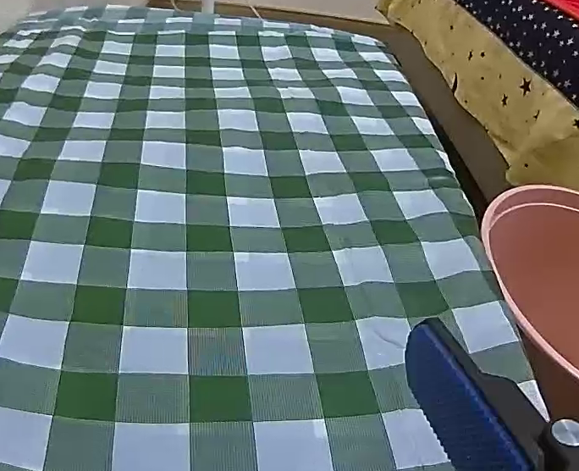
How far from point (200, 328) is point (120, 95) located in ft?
0.901

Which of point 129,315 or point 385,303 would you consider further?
point 385,303

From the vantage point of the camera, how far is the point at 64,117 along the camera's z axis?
0.394m

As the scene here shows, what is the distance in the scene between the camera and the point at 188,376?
23.8 centimetres

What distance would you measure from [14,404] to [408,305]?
8.36 inches

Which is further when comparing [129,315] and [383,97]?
[383,97]

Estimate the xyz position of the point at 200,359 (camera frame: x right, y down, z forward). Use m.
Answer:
(-0.042, 0.061, 0.248)

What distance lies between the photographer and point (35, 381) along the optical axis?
0.215 metres

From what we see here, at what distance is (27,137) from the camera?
36.0 cm

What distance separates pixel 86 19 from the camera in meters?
0.575

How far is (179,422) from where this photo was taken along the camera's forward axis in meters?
0.218

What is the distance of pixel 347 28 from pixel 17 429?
1.672 metres

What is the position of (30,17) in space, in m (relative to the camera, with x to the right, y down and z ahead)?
(-0.337, -0.286, 0.585)

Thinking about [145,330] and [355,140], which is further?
[355,140]

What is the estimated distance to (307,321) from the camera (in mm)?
278

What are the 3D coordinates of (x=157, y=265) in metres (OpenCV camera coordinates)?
(-0.075, 0.018, 0.292)

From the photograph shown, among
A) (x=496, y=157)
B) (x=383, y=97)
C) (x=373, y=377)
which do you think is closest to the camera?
(x=373, y=377)

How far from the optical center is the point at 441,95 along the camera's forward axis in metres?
0.986

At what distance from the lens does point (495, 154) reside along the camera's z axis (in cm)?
77.0

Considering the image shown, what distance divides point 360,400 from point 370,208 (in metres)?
0.155

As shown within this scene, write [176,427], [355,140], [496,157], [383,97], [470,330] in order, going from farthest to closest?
[496,157] > [383,97] > [355,140] > [470,330] > [176,427]

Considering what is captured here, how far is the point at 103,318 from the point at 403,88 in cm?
40.2

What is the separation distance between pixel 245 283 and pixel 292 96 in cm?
24.0
